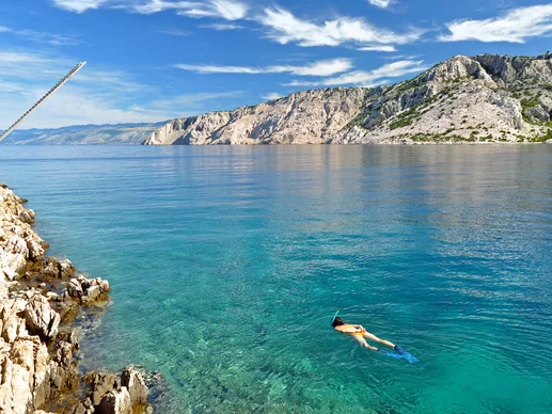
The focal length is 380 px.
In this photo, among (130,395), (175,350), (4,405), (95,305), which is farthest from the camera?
(95,305)

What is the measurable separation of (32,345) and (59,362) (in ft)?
4.66

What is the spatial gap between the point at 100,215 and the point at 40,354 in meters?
34.8

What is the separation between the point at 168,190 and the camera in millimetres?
67347

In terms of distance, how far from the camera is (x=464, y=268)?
26.1 m

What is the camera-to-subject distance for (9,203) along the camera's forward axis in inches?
1632

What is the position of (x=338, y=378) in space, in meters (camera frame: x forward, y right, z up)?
(15.52, 2.53, -6.91)

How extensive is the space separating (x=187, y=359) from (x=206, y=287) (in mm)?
7996

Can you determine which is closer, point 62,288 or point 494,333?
point 494,333

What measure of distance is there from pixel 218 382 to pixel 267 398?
2221 mm

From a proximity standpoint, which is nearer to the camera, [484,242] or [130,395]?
[130,395]

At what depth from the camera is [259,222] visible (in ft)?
135

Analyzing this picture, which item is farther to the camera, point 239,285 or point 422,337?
point 239,285

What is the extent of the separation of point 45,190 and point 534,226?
74894mm

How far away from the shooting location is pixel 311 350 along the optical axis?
1747 cm

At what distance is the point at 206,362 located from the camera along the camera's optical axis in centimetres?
1661

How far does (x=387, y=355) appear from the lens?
16.9m

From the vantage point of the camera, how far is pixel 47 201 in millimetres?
57786

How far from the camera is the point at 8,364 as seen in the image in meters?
12.7

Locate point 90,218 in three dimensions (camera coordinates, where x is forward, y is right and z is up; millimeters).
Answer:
(44831, -22118, -1344)

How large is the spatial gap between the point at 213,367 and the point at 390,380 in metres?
7.27

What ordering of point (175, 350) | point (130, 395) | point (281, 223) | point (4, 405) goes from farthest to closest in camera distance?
point (281, 223)
point (175, 350)
point (130, 395)
point (4, 405)

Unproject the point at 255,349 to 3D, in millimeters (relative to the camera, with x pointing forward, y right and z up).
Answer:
(17571, -943, -6556)
